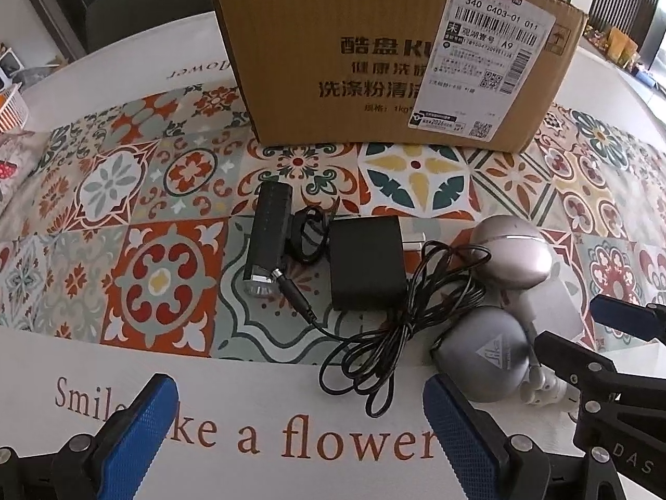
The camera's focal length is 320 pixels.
estimated width of the black adapter at (369, 279):
41 millimetres
